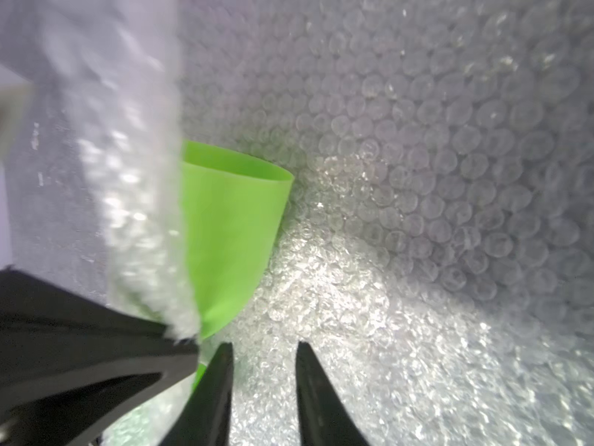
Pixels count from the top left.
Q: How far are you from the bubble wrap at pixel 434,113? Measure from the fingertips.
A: 4.9 inches
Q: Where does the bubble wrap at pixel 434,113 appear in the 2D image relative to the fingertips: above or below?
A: above
